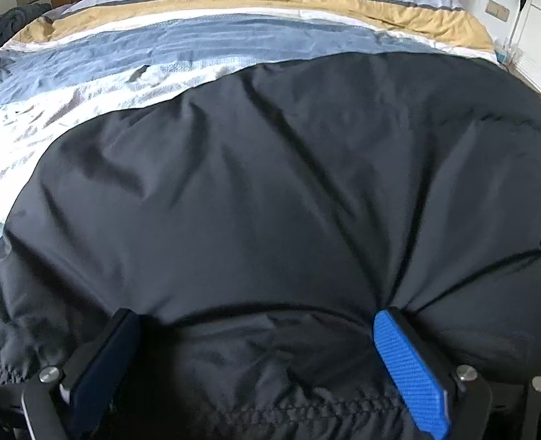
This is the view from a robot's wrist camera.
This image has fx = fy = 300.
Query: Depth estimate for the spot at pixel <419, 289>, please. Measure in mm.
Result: 109 mm
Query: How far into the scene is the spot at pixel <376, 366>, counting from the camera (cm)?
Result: 9.9 cm
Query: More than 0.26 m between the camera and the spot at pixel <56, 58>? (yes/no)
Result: yes
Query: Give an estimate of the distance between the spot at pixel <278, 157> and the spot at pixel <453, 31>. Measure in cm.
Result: 103.6 cm
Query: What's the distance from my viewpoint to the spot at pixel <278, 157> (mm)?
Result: 126 mm
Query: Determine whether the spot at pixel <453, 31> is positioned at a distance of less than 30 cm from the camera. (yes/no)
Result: no
